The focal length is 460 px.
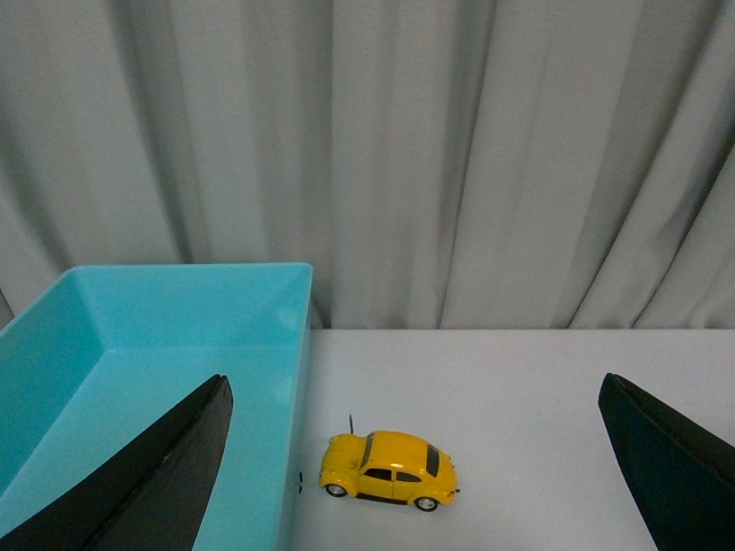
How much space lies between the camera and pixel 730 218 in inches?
17.31

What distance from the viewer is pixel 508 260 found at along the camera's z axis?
47.4 cm

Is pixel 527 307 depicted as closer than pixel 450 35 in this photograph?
No

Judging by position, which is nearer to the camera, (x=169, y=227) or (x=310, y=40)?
(x=310, y=40)

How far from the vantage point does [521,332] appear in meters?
0.535

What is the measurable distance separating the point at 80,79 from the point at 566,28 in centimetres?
38.7

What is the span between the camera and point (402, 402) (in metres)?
0.440

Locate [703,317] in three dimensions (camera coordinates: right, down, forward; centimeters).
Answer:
(39.4, 4.1, 53.1)

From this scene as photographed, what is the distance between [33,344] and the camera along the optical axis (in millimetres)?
391

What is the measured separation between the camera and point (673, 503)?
0.079 metres

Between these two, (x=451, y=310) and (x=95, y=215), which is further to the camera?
(x=451, y=310)

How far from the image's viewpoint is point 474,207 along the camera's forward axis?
437mm

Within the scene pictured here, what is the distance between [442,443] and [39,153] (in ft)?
1.469

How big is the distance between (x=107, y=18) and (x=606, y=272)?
0.510 m

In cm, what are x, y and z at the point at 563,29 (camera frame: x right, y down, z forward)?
(15.1, -19.5, 34.9)

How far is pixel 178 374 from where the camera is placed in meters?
0.463

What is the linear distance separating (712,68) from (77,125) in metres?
0.526
